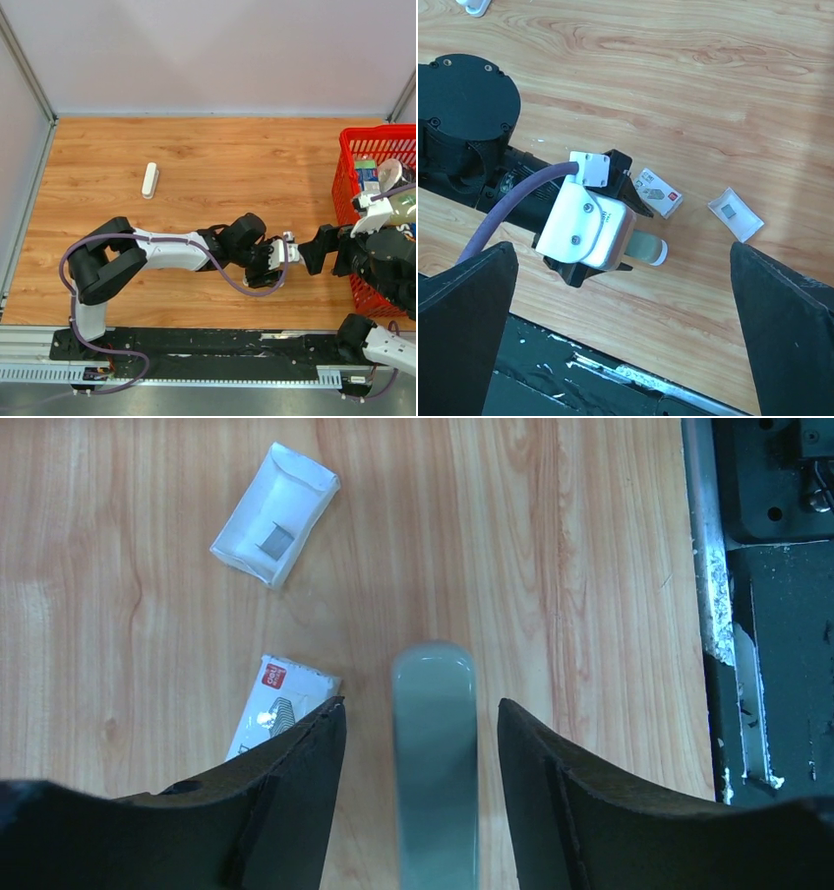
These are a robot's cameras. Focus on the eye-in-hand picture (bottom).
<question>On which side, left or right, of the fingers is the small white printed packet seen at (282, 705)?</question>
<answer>Left.</answer>
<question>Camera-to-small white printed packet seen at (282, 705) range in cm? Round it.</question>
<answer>16 cm.</answer>
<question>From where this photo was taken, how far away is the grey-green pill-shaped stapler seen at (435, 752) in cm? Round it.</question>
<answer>13 cm.</answer>
